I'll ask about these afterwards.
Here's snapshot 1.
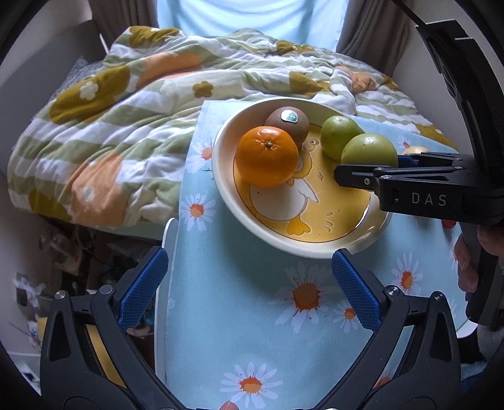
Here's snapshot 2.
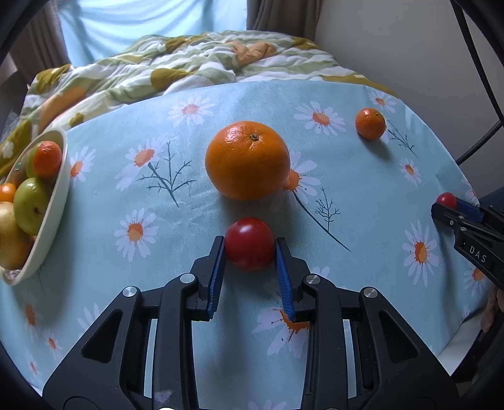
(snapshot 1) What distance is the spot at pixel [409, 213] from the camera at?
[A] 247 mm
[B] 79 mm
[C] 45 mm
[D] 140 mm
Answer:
B
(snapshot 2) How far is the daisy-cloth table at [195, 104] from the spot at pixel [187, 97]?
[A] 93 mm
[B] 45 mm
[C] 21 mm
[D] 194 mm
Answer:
C
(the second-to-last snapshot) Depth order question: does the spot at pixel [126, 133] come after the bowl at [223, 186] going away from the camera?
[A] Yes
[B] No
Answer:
A
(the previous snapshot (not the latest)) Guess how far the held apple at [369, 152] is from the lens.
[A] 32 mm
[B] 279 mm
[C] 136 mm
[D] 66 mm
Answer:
C
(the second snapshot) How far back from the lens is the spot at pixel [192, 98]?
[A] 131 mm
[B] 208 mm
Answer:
B
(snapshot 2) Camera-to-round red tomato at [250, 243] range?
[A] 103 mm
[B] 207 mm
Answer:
A
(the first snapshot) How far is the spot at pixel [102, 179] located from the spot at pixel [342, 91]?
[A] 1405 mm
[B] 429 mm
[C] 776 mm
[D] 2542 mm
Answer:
C
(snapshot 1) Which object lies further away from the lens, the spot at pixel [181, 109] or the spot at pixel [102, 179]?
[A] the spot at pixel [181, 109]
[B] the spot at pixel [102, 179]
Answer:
A
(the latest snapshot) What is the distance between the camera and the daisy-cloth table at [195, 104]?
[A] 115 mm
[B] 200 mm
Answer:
B
